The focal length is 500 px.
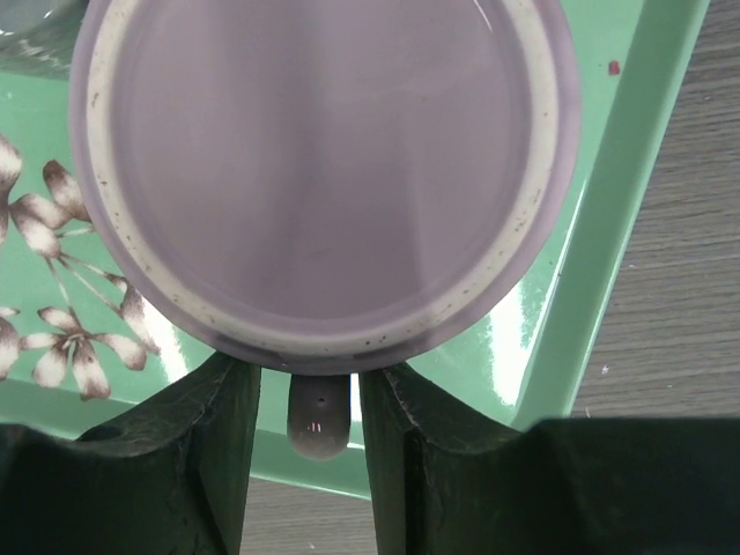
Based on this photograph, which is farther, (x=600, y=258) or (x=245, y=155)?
(x=600, y=258)

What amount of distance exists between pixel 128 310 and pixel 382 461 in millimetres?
136

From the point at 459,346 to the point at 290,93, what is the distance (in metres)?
0.131

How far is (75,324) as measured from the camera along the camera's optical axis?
19.0 cm

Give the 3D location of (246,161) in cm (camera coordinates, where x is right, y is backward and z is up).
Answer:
(-2.4, -9.7, 2.3)

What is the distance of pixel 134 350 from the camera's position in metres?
0.194

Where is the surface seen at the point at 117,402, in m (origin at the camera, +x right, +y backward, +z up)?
(-0.106, -0.198, -0.052)

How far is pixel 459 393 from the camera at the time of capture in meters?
0.204

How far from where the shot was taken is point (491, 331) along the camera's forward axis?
0.198 m

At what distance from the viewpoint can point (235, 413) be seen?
0.102m

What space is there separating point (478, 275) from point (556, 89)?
0.123 ft

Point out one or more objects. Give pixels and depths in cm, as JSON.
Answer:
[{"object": "counter", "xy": [724, 231], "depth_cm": 19.5}, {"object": "green tray", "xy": [631, 150], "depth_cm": 17.4}, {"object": "mug", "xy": [325, 174], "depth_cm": 9.8}]

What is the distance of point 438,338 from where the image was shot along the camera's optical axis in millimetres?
107

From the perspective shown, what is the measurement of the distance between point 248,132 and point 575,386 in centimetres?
14.8

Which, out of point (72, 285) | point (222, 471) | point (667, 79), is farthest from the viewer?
point (72, 285)

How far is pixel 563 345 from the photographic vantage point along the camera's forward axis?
0.190 metres

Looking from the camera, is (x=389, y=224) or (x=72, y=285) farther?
(x=72, y=285)

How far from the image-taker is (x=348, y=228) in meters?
0.100
